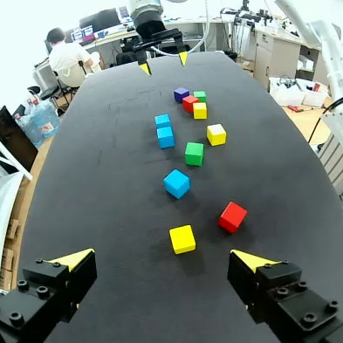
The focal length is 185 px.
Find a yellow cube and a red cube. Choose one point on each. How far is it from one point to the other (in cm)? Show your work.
Yellow cube: at (181, 238), depth ~ 24.3 cm
Red cube: at (231, 217), depth ~ 24.6 cm
Gap across the image ~ 7.8 cm
Depth gap = 24.6 - 24.3 = 0.3 cm
Distance = sqrt(gap across the image**2 + depth gap**2) = sqrt(7.8**2 + 0.3**2) = 7.8 cm
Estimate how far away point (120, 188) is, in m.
0.341
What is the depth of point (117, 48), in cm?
223.8
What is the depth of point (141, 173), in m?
0.353
